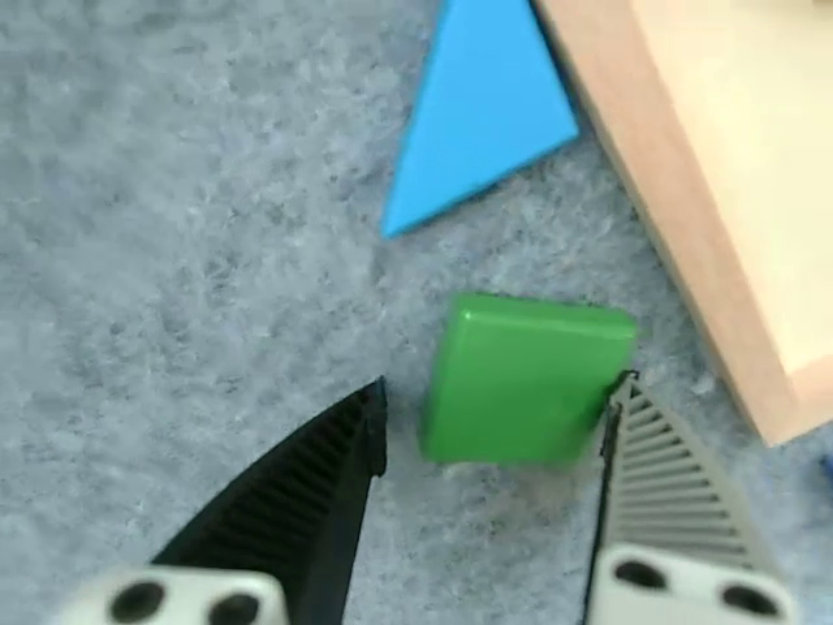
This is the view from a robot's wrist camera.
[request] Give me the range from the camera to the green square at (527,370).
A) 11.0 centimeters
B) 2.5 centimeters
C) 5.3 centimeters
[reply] A) 11.0 centimeters
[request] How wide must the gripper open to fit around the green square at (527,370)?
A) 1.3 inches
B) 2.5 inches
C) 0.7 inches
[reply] A) 1.3 inches
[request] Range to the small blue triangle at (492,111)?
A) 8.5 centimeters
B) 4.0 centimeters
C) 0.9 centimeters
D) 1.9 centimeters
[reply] A) 8.5 centimeters
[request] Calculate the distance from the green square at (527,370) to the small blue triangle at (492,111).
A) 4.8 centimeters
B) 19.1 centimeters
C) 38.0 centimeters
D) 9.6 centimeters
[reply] A) 4.8 centimeters
